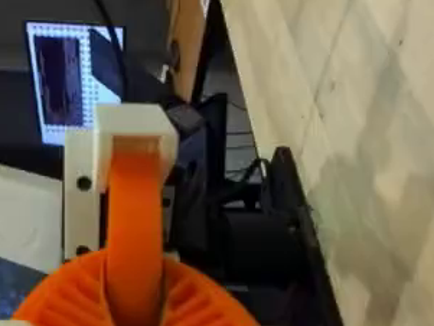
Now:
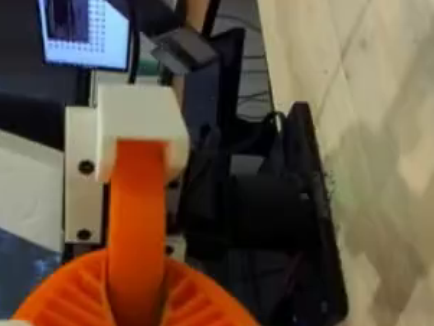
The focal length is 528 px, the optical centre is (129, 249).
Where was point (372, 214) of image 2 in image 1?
[356, 234]
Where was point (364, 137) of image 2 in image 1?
[341, 168]
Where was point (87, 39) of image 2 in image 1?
[81, 123]
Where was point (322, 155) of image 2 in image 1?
[305, 190]
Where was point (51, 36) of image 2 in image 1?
[47, 122]
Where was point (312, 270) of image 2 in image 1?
[305, 298]
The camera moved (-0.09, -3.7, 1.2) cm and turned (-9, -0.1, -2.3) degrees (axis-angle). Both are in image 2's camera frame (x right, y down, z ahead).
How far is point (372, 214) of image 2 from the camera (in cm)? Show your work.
Same point in image 1: (356, 234)
Lens distortion: small
Corrected for the turn = (356, 234) rotated by (9, 0.1, 2.3) degrees = (363, 159)
Shift in y = 159 - 214 = -55 px
Pixels from centre = 159 - 249 = -90 px
Depth = (focal length * move down - pixels from centre * move ahead) / shift = (528 * (-3.7) - (-90) * 1.2) / (-55) = (-1953.6 - (-108)) / (-55) = -1845.6 / (-55) = 33.6 cm
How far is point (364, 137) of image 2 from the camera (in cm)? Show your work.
Same point in image 1: (341, 168)
Lens distortion: small
Corrected for the turn = (341, 168) rotated by (9, 0.1, 2.3) degrees = (355, 89)
Shift in y = 89 - 137 = -48 px
Pixels from centre = 89 - 249 = -160 px
Depth = (focal length * move down - pixels from centre * move ahead) / shift = (528 * (-3.7) - (-160) * 1.2) / (-48) = (-1953.6 - (-192)) / (-48) = -1761.6 / (-48) = 36.7 cm
